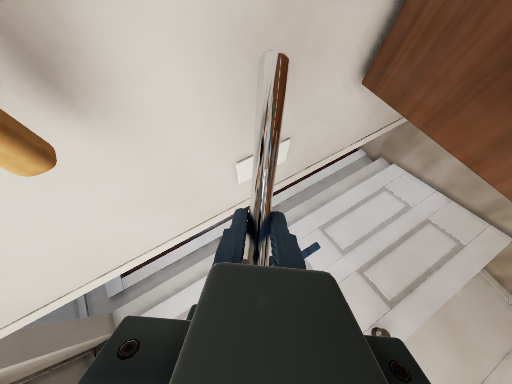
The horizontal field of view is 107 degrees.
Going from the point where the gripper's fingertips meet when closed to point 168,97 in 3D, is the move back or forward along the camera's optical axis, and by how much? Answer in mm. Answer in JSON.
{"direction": "forward", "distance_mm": 20}

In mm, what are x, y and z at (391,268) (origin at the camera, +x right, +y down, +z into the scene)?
(708, 400, 1002)

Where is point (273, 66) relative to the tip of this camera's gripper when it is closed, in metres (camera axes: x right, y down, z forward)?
(0.011, -0.121, -0.017)

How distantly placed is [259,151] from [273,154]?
1.1 cm

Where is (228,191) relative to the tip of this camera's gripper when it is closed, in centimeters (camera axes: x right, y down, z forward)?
(-6.1, -2.4, 24.2)

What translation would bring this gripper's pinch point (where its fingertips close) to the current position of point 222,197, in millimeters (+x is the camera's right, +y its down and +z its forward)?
(-75, -11, 250)

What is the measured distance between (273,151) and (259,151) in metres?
0.01

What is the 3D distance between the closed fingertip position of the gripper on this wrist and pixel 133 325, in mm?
121

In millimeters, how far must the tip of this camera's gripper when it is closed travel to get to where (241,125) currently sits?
158

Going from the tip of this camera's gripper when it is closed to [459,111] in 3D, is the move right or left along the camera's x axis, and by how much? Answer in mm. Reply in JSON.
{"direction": "right", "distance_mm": 242}

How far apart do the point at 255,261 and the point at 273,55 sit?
0.16m

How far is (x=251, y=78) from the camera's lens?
21.9 centimetres

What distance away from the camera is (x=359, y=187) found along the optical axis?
4.368ft

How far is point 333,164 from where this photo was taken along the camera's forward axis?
61.75 inches

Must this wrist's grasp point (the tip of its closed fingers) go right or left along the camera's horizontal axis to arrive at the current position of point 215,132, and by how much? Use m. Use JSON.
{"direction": "left", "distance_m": 0.057}

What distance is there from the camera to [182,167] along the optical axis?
0.906ft

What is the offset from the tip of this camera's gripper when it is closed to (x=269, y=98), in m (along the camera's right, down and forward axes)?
(0.008, -0.096, -0.017)

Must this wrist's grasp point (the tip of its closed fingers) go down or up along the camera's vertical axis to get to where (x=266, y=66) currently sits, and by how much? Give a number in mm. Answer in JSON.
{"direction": "up", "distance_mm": 122}

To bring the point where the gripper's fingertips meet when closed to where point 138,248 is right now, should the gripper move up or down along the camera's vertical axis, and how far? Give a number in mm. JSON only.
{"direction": "down", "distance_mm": 95}

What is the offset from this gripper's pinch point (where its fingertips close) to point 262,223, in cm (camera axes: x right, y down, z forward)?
(0.2, 0.1, -1.7)
